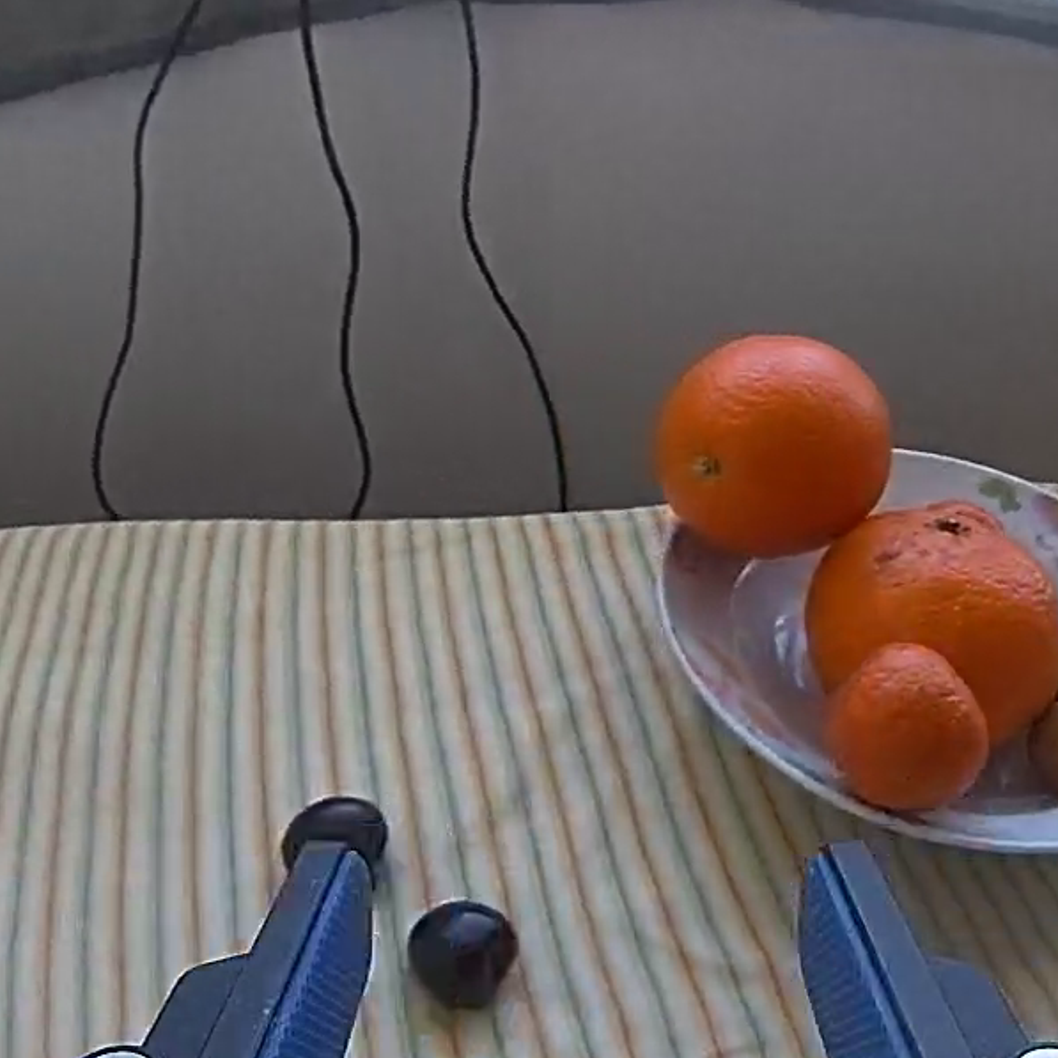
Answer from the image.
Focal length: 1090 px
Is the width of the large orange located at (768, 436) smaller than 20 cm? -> yes
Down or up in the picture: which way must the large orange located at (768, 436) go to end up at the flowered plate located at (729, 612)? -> down
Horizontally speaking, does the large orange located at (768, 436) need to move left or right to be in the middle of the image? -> left
